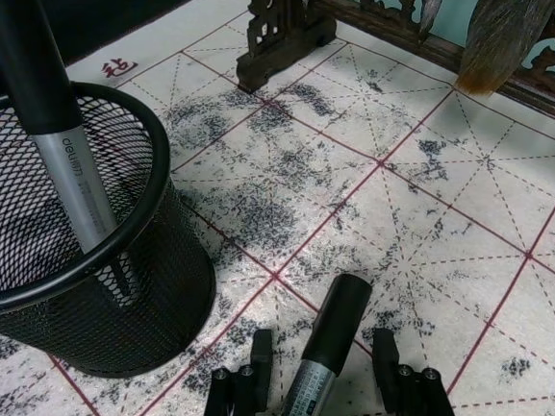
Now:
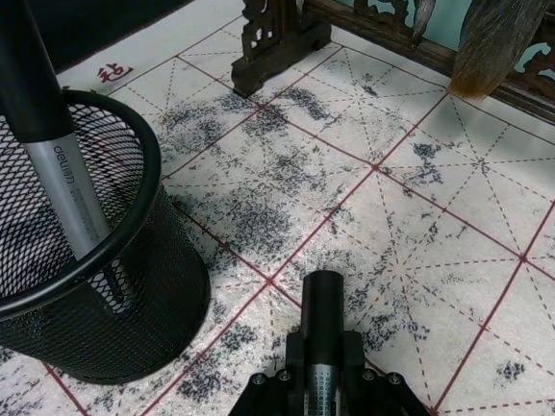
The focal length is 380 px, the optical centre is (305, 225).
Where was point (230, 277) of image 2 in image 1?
[235, 271]
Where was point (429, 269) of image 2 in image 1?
[434, 265]
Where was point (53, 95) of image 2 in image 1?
[62, 87]
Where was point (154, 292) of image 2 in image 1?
[161, 285]
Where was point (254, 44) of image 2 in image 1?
[259, 40]
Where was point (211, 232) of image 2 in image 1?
[216, 226]
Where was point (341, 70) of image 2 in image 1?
[347, 66]
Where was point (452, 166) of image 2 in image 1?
[457, 163]
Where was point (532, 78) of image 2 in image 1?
[539, 74]
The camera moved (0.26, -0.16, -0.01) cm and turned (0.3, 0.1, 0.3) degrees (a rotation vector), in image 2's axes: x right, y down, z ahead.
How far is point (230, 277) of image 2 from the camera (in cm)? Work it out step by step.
Match in image 1: (235, 271)
Lens distortion: small
Without the rotation = (235, 271) rotated by (-0.3, -0.1, -0.3) degrees = (235, 273)
Disparity in x = 235 - 230 = 5 px, too small to triangulate
Depth ≈ 20.0 cm
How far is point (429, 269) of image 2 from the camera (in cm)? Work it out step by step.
Match in image 1: (434, 265)
Lens distortion: small
Without the rotation = (434, 265) rotated by (-0.3, -0.1, -0.3) degrees = (434, 266)
Disparity in x = 434 - 429 = 5 px, too small to triangulate
Depth ≈ 20.2 cm
